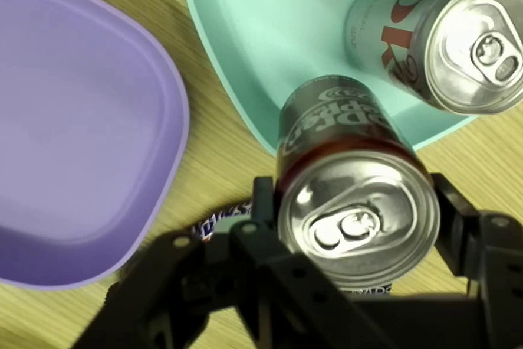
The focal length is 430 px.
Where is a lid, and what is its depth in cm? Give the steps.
Location: (358, 211)
Opposite edges: (304, 170), (421, 259)
Size in pixels = √((421 − 304)² + (259 − 170)²) = 147 px
Actual size ≈ 5.0 cm
Distance from the camera = focal length × actual size ÷ size in pixels = 430 × 5.0 ÷ 147 = 14.6 cm
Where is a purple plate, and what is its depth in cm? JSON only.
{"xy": [39, 112], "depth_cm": 26.2}
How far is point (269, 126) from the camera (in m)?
0.263
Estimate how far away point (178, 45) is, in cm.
25.7
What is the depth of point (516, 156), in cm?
30.8
